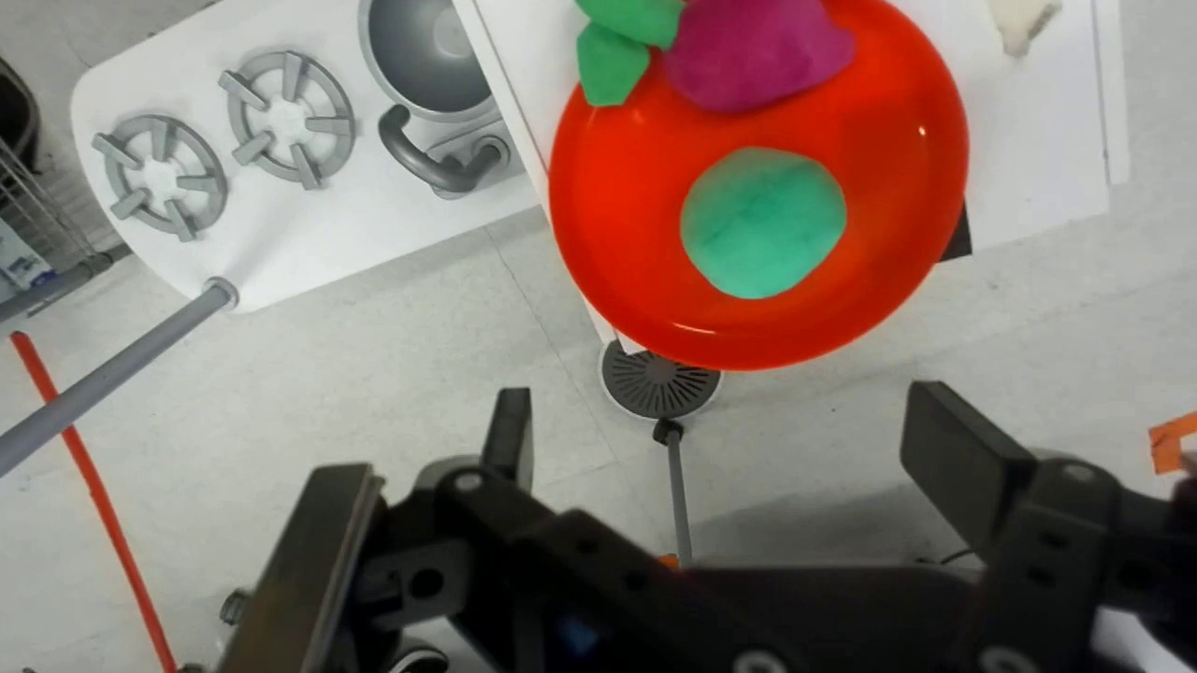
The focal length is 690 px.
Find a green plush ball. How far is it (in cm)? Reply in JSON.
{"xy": [767, 208], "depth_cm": 26.8}
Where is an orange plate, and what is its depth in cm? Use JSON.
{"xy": [874, 122], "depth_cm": 30.1}
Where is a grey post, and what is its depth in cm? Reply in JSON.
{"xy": [51, 419], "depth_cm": 58.5}
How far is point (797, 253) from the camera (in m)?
0.275
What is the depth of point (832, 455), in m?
1.314
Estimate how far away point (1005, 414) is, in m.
1.233
